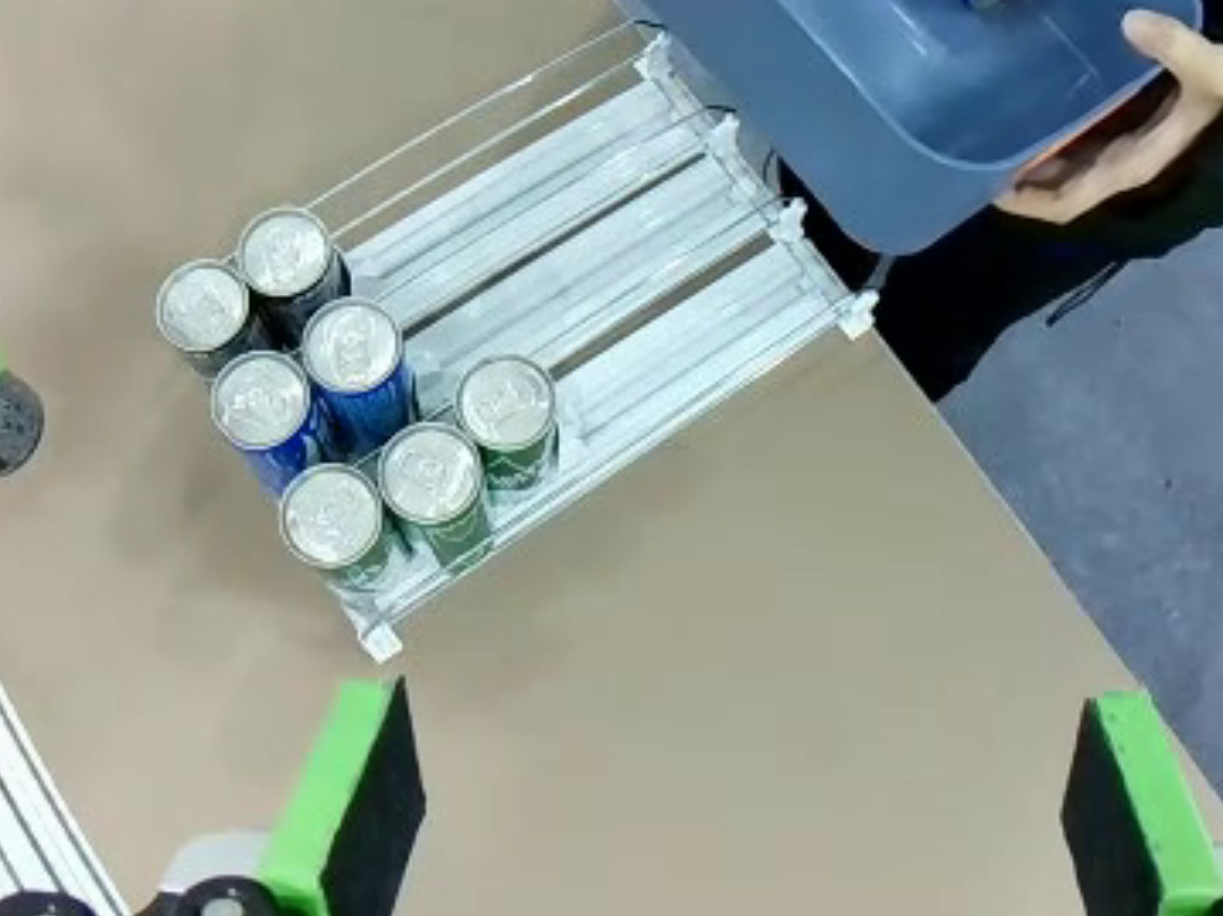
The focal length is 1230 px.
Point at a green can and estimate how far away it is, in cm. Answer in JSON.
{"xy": [505, 396], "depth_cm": 61.4}
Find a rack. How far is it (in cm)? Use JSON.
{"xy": [580, 226], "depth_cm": 79.3}
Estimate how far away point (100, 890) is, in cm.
73.7
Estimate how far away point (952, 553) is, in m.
0.763
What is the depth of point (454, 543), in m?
0.630
